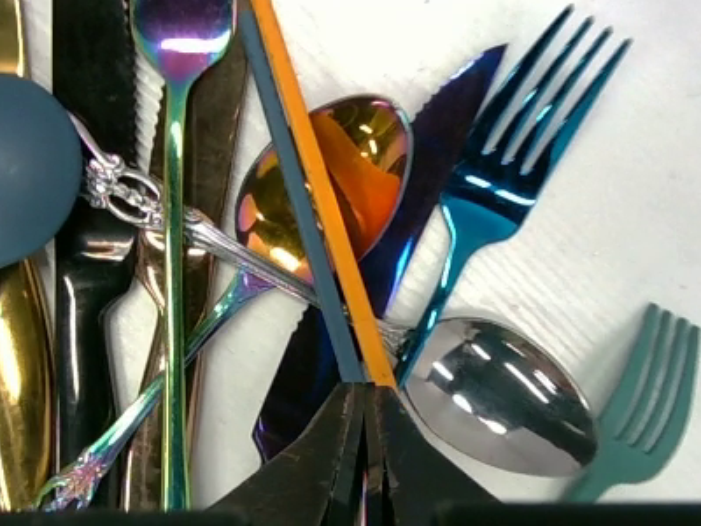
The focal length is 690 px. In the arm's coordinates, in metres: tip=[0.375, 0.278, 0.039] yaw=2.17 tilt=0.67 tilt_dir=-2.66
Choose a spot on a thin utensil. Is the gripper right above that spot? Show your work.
Thin utensil: pixel (307, 167)
Spot straight below the gripper: (362, 398)
Gap right in the picture ~ -0.010 m
Gap up in the picture ~ 0.049 m
Picture right, in the arm's axes = (cos(yaw), sin(yaw)) = (cos(2.17), sin(2.17)) = (-0.564, 0.826)
Picture up, in the arm's axes = (-sin(yaw), cos(yaw)) = (-0.826, -0.564)
Move = gap right * picture right + gap up * picture up = -0.010 * (-0.564, 0.826) + 0.049 * (-0.826, -0.564) = (-0.035, -0.036) m
Target = tip + move = (0.375, 0.278) + (-0.035, -0.036) = (0.340, 0.242) m
Length of the move = sqrt((-0.035)**2 + (-0.036)**2) = 0.050 m
Lined up (within 0.02 m)? 0.050 >= 0.02, so no
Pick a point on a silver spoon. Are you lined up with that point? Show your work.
Silver spoon: pixel (509, 393)
Spot straight below the gripper: (362, 398)
Gap right in the picture ~ 0.038 m
Gap up in the picture ~ -0.006 m
Picture right, in the arm's axes = (cos(yaw), sin(yaw)) = (cos(2.17), sin(2.17)) = (-0.564, 0.826)
Picture up, in the arm's axes = (-sin(yaw), cos(yaw)) = (-0.826, -0.564)
Move = gap right * picture right + gap up * picture up = 0.038 * (-0.564, 0.826) + (-0.006) * (-0.826, -0.564) = (-0.016, 0.035) m
Target = tip + move = (0.375, 0.278) + (-0.016, 0.035) = (0.359, 0.313) m
Length of the move = sqrt((-0.016)**2 + 0.035**2) = 0.038 m
Lined up (within 0.02 m)? 0.038 >= 0.02, so no
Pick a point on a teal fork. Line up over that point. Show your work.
Teal fork: pixel (645, 393)
Spot straight below the gripper: (362, 398)
Gap right in the picture ~ 0.080 m
Gap up in the picture ~ -0.011 m
Picture right, in the arm's axes = (cos(yaw), sin(yaw)) = (cos(2.17), sin(2.17)) = (-0.564, 0.826)
Picture up, in the arm's axes = (-sin(yaw), cos(yaw)) = (-0.826, -0.564)
Move = gap right * picture right + gap up * picture up = 0.080 * (-0.564, 0.826) + (-0.011) * (-0.826, -0.564) = (-0.036, 0.072) m
Target = tip + move = (0.375, 0.278) + (-0.036, 0.072) = (0.339, 0.350) m
Length of the move = sqrt((-0.036)**2 + 0.072**2) = 0.080 m
Lined up before the move (within 0.02 m)? 0.080 >= 0.02, so no
